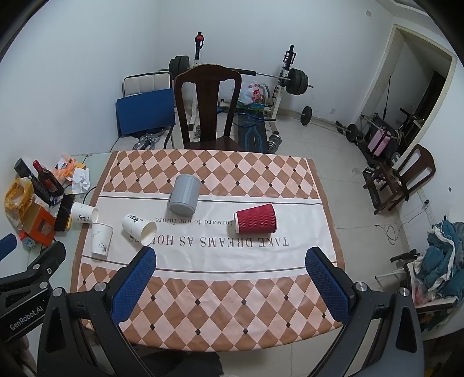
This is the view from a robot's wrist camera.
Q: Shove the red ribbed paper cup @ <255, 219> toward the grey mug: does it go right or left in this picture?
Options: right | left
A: left
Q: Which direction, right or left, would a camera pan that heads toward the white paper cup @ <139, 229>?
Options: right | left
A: left
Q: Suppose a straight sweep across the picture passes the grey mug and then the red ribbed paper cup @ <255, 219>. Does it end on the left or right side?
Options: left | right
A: right
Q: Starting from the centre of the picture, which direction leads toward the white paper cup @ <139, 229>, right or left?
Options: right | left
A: left
